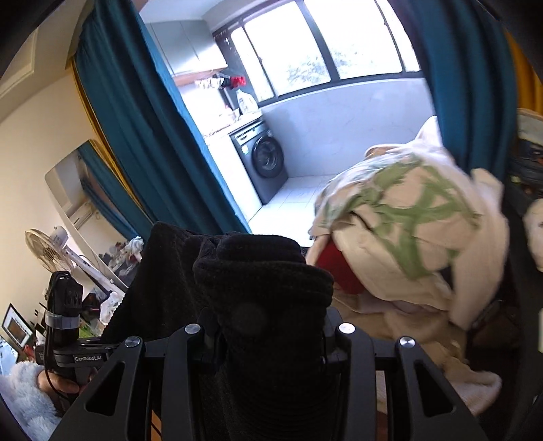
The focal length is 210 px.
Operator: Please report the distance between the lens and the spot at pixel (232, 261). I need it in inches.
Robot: ~3.2 inches
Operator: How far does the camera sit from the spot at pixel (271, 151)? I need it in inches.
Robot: ~82.7 inches
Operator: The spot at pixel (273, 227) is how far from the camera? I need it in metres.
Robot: ~1.796 metres
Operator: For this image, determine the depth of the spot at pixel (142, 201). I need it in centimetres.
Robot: ~138.2 centimetres
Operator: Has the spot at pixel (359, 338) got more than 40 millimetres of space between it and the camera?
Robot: Yep
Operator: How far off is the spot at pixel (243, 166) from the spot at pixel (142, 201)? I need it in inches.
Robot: ~40.0 inches
